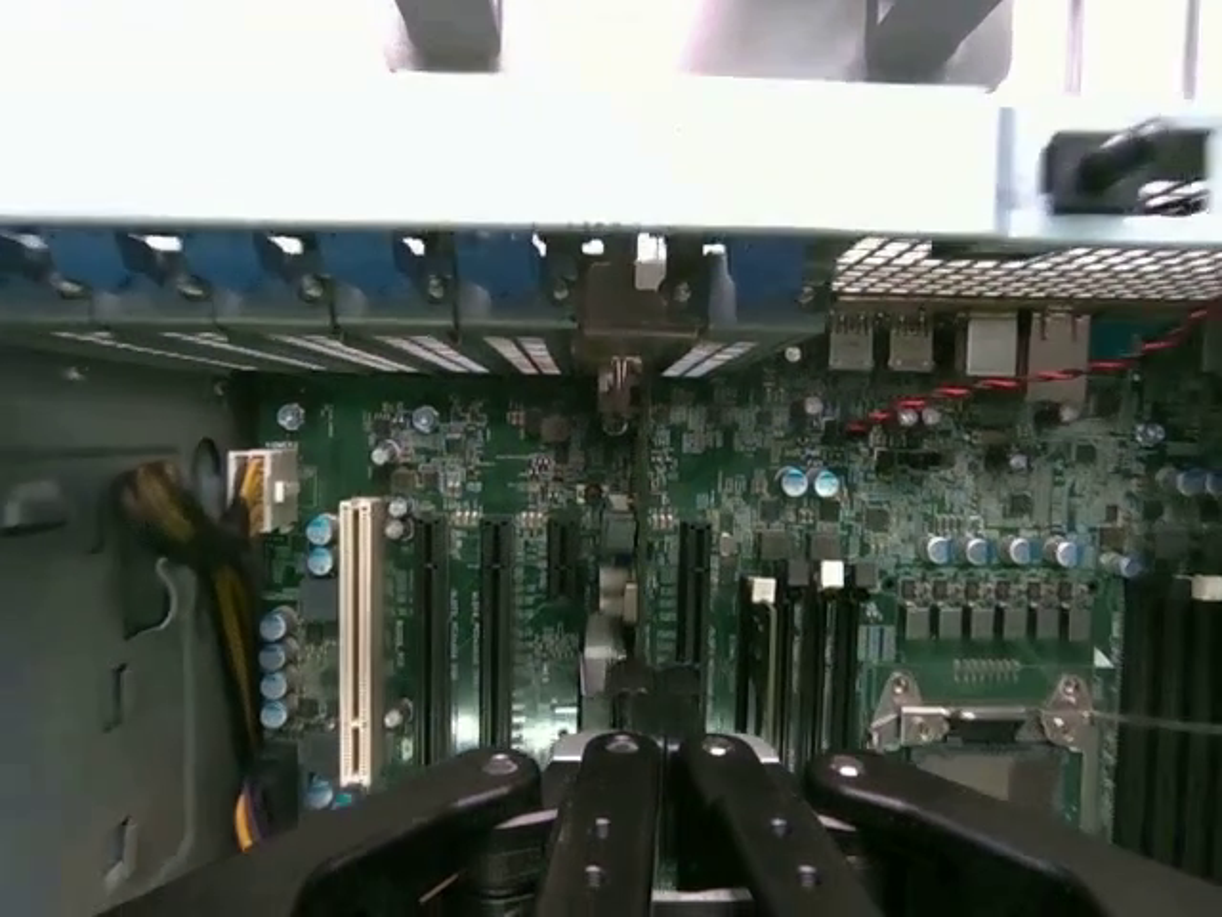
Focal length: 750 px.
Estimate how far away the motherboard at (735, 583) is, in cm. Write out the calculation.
Physical size ≈ 27.4 cm
Opposite edges: (267, 571), (1124, 593)
Size in the image = √((1124 - 267)² + (593 - 571)²) = 857 px
Depth = focal length · physical size / size in the image = 750 · 27.4 / 857 = 24.0 cm
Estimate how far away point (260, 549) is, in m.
0.234
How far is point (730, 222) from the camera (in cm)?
8.4
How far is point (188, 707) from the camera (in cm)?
20.8
